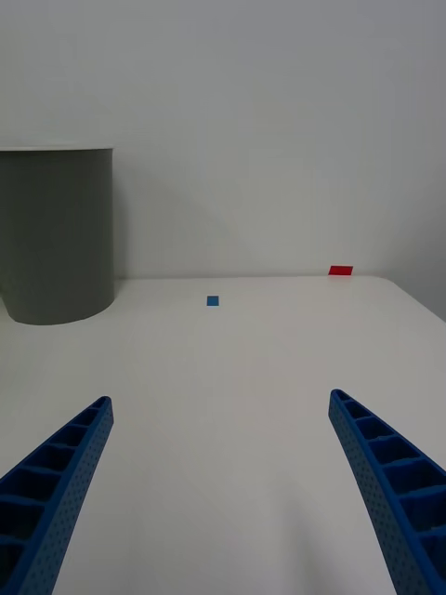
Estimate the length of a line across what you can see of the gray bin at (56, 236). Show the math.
Physical span: about 24.0 cm
Edges: (57, 149), (57, 323)
Span in pixels = 323 - 149 = 174 px
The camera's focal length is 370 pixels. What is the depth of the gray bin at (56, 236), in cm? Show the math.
Depth = focal length * physical span / span in pixels = 370 * 24.0 / 174 = 51.0 cm
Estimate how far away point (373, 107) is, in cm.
55.1
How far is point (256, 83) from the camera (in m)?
0.546
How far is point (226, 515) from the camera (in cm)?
25.6
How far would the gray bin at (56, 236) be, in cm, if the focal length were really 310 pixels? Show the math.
Depth = focal length * physical span / span in pixels = 310 * 24.0 / 174 = 42.8 cm
